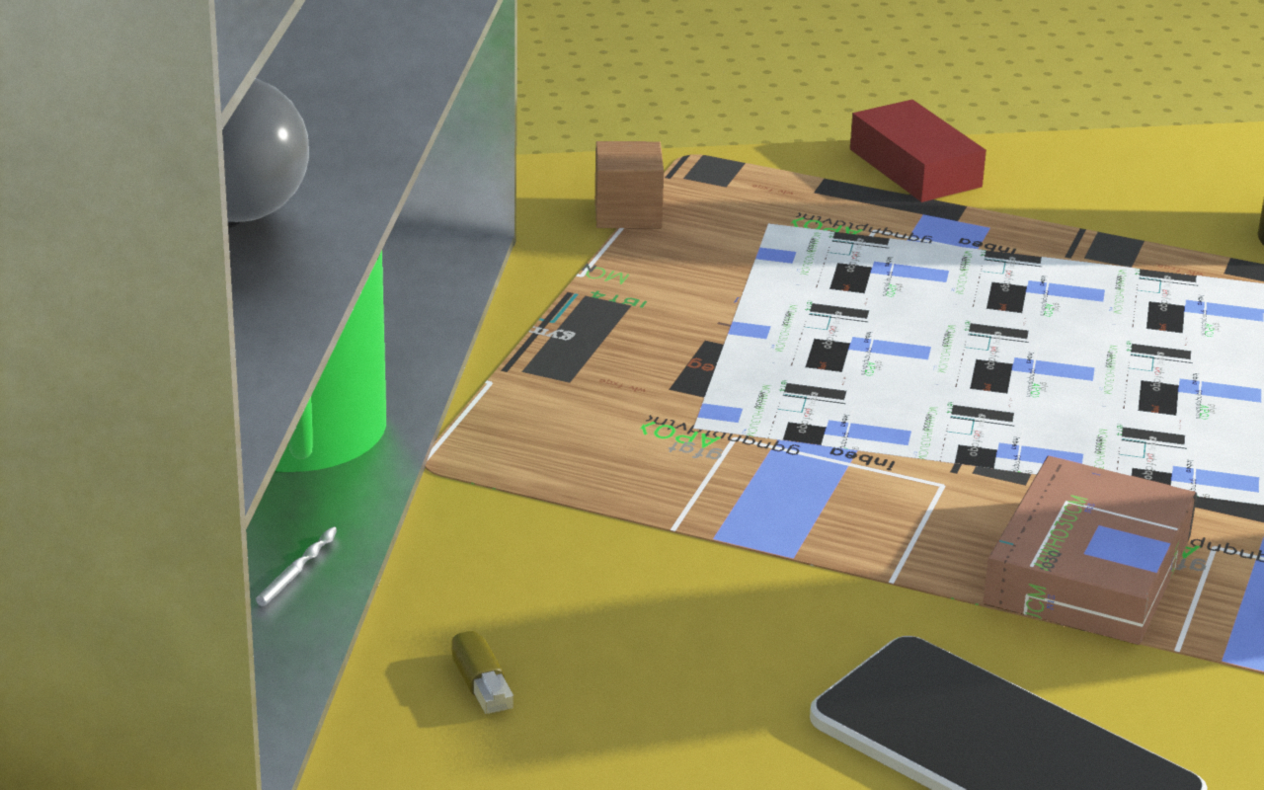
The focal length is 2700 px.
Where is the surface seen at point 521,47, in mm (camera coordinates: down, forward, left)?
(-443, 3454, 141)

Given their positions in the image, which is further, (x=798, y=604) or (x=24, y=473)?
(x=798, y=604)

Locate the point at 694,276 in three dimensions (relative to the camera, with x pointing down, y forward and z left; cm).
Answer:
(-6.0, 138.6, -3.2)

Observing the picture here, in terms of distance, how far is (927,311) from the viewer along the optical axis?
136.1 cm

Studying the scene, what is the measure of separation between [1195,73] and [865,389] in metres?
2.265

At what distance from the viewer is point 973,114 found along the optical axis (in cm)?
332.1

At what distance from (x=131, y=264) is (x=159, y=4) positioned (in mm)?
92

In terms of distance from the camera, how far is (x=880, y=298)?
137.1 centimetres

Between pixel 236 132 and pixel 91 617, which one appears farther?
pixel 236 132

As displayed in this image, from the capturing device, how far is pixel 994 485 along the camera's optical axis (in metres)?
1.227

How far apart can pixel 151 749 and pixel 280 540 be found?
21.1cm

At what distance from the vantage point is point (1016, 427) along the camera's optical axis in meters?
1.269

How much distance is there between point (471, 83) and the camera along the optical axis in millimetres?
1366

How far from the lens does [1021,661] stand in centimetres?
111.6

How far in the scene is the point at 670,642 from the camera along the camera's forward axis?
1121 mm

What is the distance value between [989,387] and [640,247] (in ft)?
0.704

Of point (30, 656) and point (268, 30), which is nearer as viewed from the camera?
point (268, 30)
